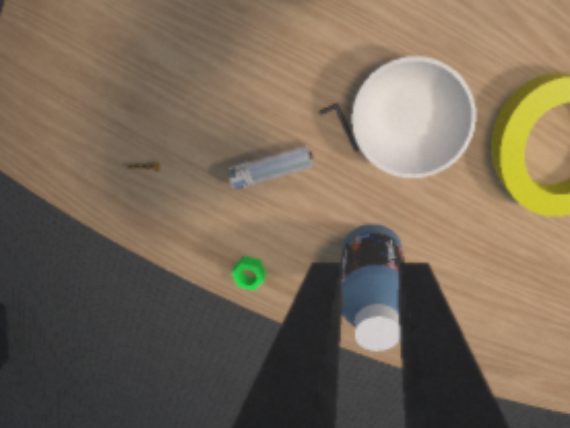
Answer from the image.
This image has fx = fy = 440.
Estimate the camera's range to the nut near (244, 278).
39.0 centimetres.
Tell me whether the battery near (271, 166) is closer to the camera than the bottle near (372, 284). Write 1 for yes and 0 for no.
0
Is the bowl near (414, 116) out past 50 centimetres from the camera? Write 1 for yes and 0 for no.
0
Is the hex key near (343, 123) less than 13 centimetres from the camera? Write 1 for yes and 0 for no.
0
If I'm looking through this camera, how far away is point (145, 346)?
138.4 centimetres.
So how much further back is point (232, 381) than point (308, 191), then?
104.1 centimetres.
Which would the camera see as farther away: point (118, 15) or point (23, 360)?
Point (23, 360).
